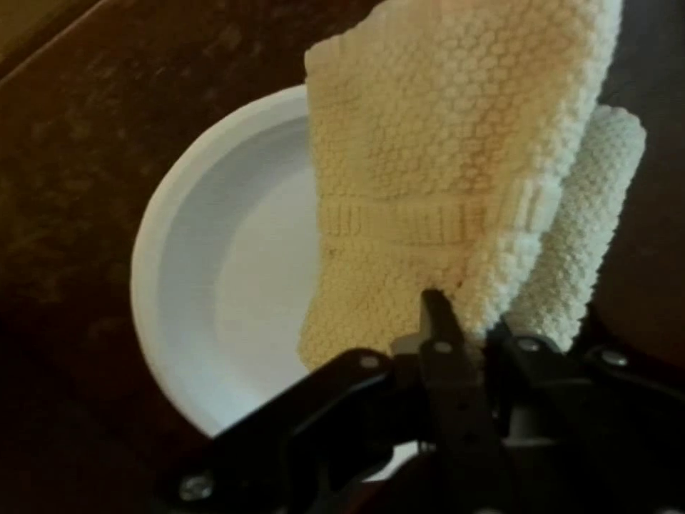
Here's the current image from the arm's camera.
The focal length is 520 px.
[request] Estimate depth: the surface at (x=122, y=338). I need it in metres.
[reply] That's 0.34 metres.
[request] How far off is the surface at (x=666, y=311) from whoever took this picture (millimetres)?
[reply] Approximately 349 millimetres.
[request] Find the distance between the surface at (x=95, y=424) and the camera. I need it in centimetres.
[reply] Close to 36 centimetres.
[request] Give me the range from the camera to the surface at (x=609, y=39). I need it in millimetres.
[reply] It's about 129 millimetres away.
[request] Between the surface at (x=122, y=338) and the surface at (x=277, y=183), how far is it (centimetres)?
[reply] Roughly 15 centimetres.
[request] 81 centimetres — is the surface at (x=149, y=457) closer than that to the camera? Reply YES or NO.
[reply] YES.
